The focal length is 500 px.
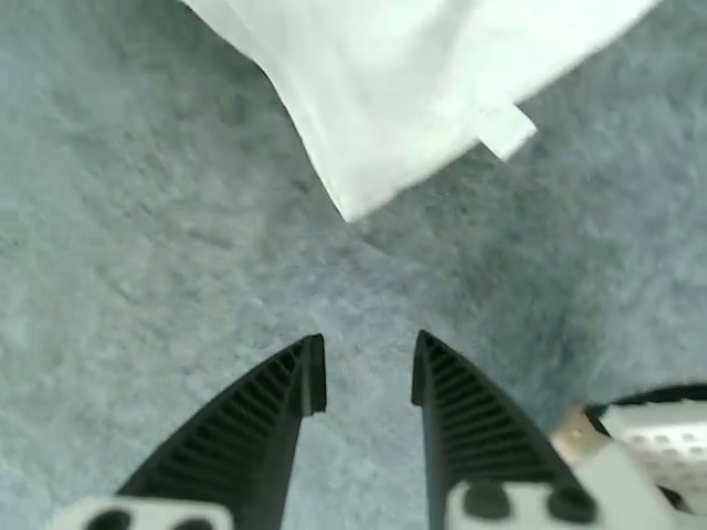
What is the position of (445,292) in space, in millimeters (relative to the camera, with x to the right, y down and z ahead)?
(40, 11, 212)

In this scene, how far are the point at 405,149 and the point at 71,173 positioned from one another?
134 mm

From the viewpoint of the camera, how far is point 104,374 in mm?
234

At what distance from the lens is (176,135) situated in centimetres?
19.3

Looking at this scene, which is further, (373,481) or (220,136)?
(373,481)

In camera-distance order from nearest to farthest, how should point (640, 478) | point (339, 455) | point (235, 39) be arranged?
point (235, 39) → point (640, 478) → point (339, 455)

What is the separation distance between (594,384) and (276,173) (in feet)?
0.55

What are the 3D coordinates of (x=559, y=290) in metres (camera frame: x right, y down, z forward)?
(0.087, 0.011, 0.210)

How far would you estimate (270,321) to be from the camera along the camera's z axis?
0.22m

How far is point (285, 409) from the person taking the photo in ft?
0.34

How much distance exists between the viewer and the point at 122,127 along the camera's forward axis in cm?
19.3

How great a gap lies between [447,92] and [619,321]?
0.12 meters

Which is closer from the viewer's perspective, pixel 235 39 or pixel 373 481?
pixel 235 39

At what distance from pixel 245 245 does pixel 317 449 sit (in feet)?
0.36

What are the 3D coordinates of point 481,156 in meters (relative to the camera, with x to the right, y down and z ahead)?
(0.050, -0.042, 0.192)

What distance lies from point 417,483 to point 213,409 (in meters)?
0.18

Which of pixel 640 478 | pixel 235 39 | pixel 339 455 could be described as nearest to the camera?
pixel 235 39

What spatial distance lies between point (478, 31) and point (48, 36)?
0.16 m

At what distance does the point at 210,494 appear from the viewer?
0.08 metres

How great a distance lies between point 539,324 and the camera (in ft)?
0.71

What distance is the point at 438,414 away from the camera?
99 mm

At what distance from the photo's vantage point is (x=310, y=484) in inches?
9.96

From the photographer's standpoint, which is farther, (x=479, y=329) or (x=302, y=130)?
(x=479, y=329)
